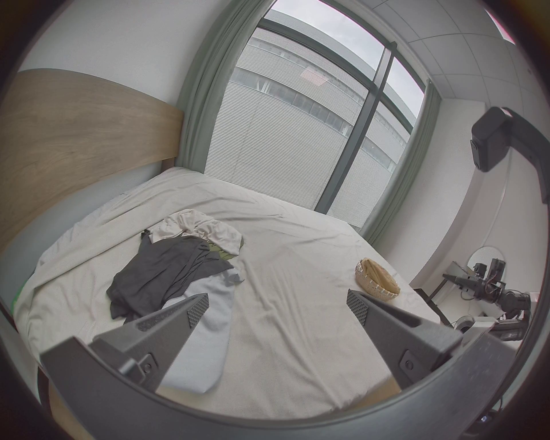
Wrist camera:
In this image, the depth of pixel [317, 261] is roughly 71.3 cm.
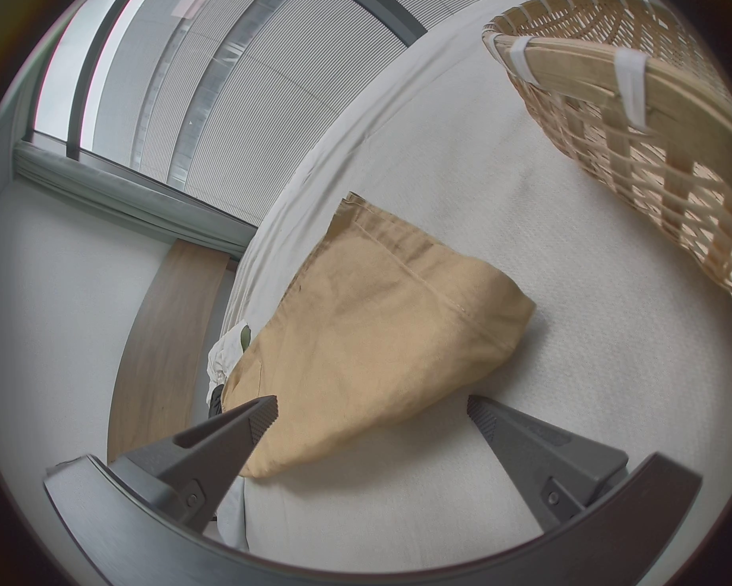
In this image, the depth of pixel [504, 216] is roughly 9.9 cm.
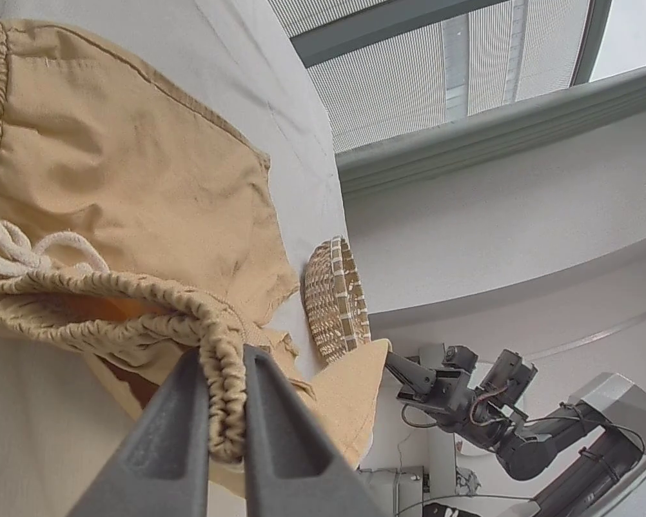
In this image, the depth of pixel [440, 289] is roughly 204.4 cm.
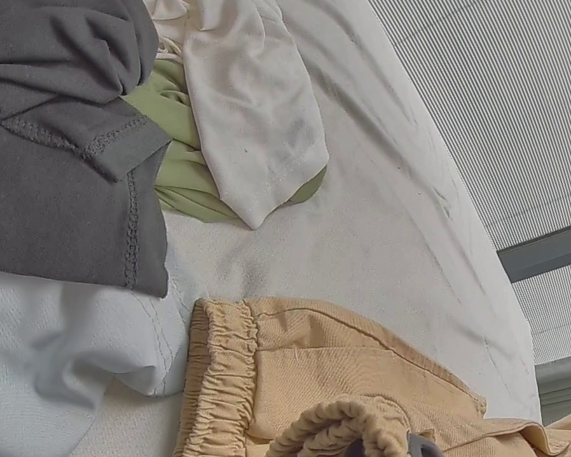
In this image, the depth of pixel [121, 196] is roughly 14.4 cm.
